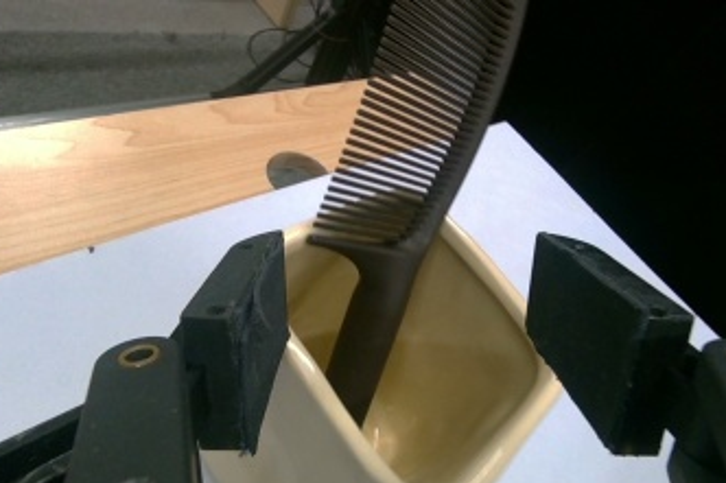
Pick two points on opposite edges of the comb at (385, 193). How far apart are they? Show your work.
Real size ≈ 3.7 cm
Endpoints: (335, 175), (444, 214)
Size in the image = √((444 - 335)² + (214 - 175)²) = 116 px
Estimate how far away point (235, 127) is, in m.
0.34
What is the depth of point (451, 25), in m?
0.13
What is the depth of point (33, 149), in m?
0.26
